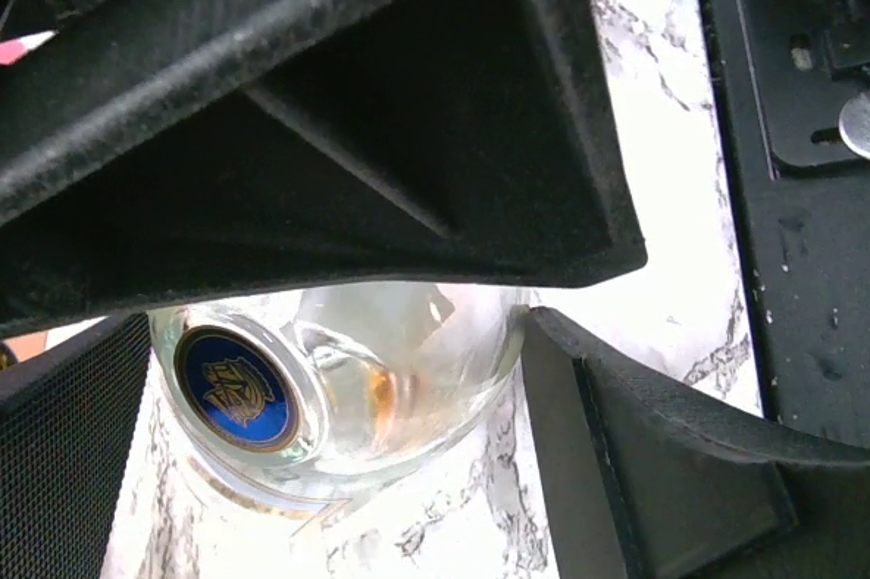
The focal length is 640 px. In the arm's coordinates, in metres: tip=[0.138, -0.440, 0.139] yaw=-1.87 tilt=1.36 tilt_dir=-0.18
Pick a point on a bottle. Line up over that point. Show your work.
Bottle: pixel (328, 381)
Spot straight below the gripper: (502, 410)
Offset right in the picture ≈ 0.009 m, ignoring height (the point only appears left of the landing spot because of the viewpoint)
Offset up in the picture ≈ -0.018 m, ignoring height (the point only appears above the landing spot because of the viewpoint)
Picture right, in the arm's axes = (cos(yaw), sin(yaw)) = (cos(-1.87), sin(-1.87)) = (-0.295, -0.956)
Picture up, in the arm's axes = (-sin(yaw), cos(yaw)) = (0.956, -0.295)
Move = offset right · picture right + offset up · picture up = 0.009 · (-0.295, -0.956) + (-0.018) · (0.956, -0.295) = (-0.020, -0.003) m
Target = tip + move = (0.138, -0.440) + (-0.020, -0.003) = (0.118, -0.443) m
Distance to move = √((-0.020)² + (-0.003)²) = 0.02022 m
Lined up to begin with (within 0.02 m)? 0.02022 ≥ 0.02, so no
